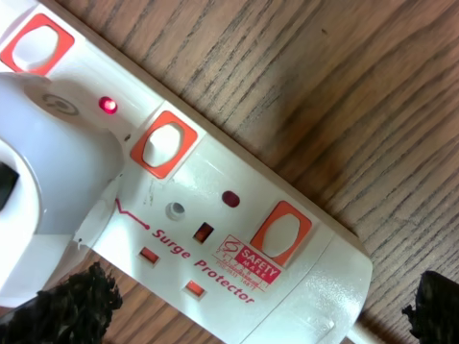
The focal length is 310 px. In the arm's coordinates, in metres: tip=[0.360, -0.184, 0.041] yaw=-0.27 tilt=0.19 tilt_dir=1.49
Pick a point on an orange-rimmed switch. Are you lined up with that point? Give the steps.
Orange-rimmed switch: pixel (283, 231)
Where the gripper would land: (269, 249)
Gap right in the picture ~ 0.005 m
Gap up in the picture ~ 0.007 m
Picture right, in the arm's axes = (cos(yaw), sin(yaw)) = (cos(-0.27), sin(-0.27)) = (0.964, -0.267)
Picture up, in the arm's axes = (-sin(yaw), cos(yaw)) = (0.267, 0.964)
Move = gap right * picture right + gap up * picture up = 0.005 * (0.964, -0.267) + 0.007 * (0.267, 0.964) = (0.007, 0.005) m
Target = tip + move = (0.360, -0.184) + (0.007, 0.005) = (0.367, -0.179) m
Length of the move = sqrt(0.007**2 + 0.005**2) = 0.009 m
Lined up (within 0.02 m)? 0.009 < 0.02, so yes
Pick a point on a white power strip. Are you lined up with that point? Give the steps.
White power strip: pixel (215, 234)
Where the gripper would land: (269, 249)
Gap right in the picture ~ -0.020 m
Gap up in the picture ~ 0.006 m
Picture right, in the arm's axes = (cos(yaw), sin(yaw)) = (cos(-0.27), sin(-0.27)) = (0.964, -0.267)
Picture up, in the arm's axes = (-sin(yaw), cos(yaw)) = (0.267, 0.964)
Move = gap right * picture right + gap up * picture up = -0.020 * (0.964, -0.267) + 0.006 * (0.267, 0.964) = (-0.018, 0.011) m
Target = tip + move = (0.360, -0.184) + (-0.018, 0.011) = (0.342, -0.173) m
Length of the move = sqrt((-0.018)**2 + 0.011**2) = 0.021 m
Lined up (within 0.02 m)? 0.021 >= 0.02, so no
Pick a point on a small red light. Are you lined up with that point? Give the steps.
Small red light: pixel (108, 105)
Where the gripper would land: (269, 249)
Gap right in the picture ~ -0.057 m
Gap up in the picture ~ 0.054 m
Picture right, in the arm's axes = (cos(yaw), sin(yaw)) = (cos(-0.27), sin(-0.27)) = (0.964, -0.267)
Picture up, in the arm's axes = (-sin(yaw), cos(yaw)) = (0.267, 0.964)
Move = gap right * picture right + gap up * picture up = -0.057 * (0.964, -0.267) + 0.054 * (0.267, 0.964) = (-0.041, 0.067) m
Target = tip + move = (0.360, -0.184) + (-0.041, 0.067) = (0.319, -0.117) m
Length of the move = sqrt((-0.041)**2 + 0.067**2) = 0.079 m
Lined up (within 0.02 m)? 0.079 >= 0.02, so no
